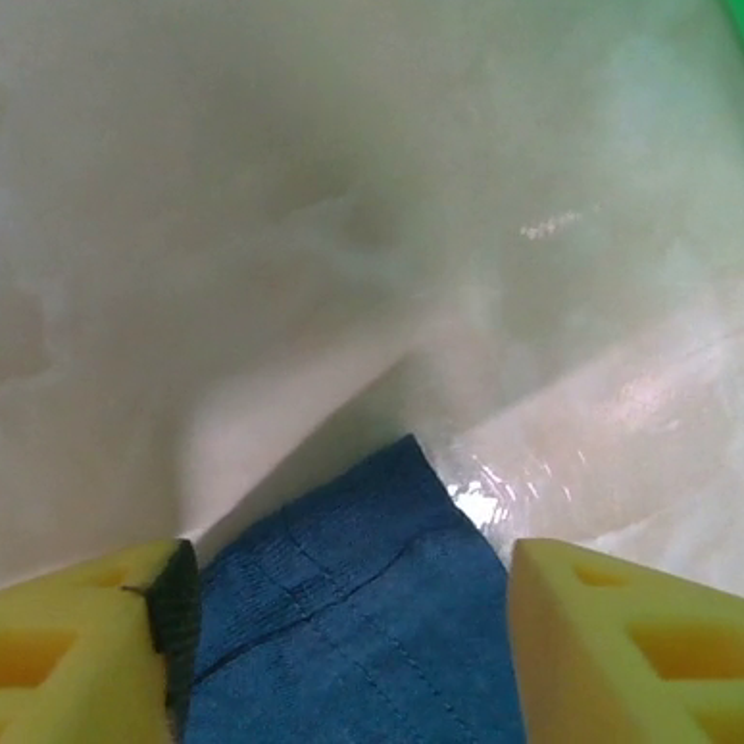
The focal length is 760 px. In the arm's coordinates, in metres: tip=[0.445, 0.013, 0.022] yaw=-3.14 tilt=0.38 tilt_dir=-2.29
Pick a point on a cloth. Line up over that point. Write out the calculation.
Cloth: pixel (354, 610)
Where the gripper would land: (330, 530)
Error right in the image ≈ 0.004 m
Error up in the image ≈ -0.012 m
Image right, in the arm's axes = (cos(yaw), sin(yaw)) = (cos(-3.14), sin(-3.14)) = (-1.000, -0.002)
Image up, in the arm's axes = (-sin(yaw), cos(yaw)) = (0.002, -1.000)
Move = error right * image right + error up * image up = 0.004 * (-1.000, -0.002) + (-0.012) * (0.002, -1.000) = (-0.004, 0.012) m
New position = tip + move = (0.445, 0.013) + (-0.004, 0.012) = (0.441, 0.025) m
Distance to move = sqrt((-0.004)^2 + 0.012^2) = 0.013 m
Lined up before the move (within 0.02 m)? 0.013 < 0.02, so yes
